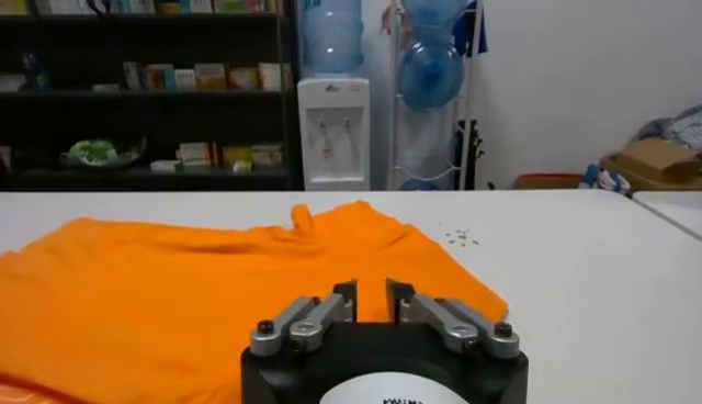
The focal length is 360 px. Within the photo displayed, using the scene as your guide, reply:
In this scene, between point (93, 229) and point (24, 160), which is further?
point (24, 160)

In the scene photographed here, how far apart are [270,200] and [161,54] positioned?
1658mm

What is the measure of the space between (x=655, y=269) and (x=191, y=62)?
1992 millimetres

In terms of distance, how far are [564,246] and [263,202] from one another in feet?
1.374

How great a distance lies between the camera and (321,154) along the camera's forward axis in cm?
160.4

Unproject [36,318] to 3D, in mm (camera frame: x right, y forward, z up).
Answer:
(-289, 323, -105)

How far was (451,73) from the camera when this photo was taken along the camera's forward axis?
1.389 metres

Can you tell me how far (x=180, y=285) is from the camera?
368 millimetres

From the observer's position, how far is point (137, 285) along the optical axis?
0.367 m

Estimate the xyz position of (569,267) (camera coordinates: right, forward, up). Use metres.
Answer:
(0.233, 0.386, -0.069)

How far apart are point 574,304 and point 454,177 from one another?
1.454m

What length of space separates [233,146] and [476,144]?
1.261 metres

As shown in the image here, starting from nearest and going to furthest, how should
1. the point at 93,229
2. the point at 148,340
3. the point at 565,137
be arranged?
the point at 148,340 < the point at 93,229 < the point at 565,137

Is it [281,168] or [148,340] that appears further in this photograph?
[281,168]

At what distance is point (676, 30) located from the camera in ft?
5.567

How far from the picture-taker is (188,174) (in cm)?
174.4

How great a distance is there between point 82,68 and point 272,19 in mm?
1064

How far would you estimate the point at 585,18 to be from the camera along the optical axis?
168.7 centimetres

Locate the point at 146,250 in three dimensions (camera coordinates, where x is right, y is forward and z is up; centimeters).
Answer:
(-25.2, 43.1, -5.7)

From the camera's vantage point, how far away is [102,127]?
6.309 feet

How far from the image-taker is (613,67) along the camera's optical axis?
1.769 meters

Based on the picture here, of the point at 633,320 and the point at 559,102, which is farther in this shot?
the point at 559,102

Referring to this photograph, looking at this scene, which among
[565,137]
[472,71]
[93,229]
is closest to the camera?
[93,229]
